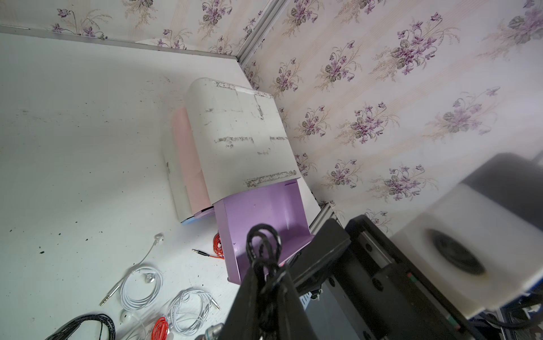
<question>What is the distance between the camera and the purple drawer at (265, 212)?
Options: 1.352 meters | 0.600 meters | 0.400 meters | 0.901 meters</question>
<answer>0.400 meters</answer>
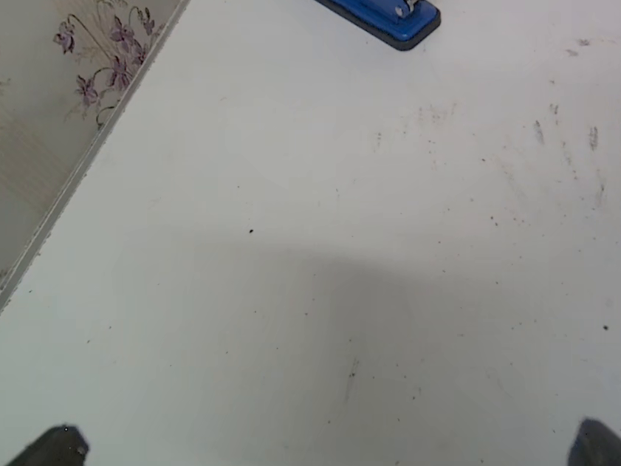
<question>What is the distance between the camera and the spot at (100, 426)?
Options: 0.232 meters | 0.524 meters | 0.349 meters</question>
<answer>0.232 meters</answer>
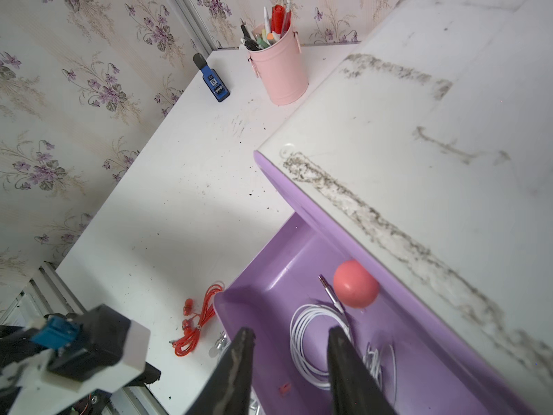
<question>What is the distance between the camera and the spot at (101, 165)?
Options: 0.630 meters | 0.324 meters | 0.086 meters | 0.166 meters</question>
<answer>0.630 meters</answer>
